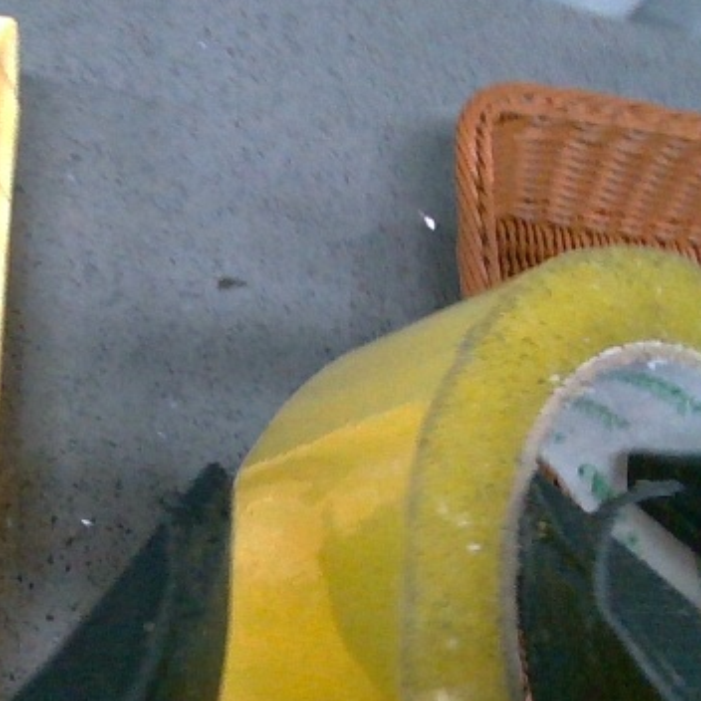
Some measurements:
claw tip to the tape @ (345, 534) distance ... 0.007 metres
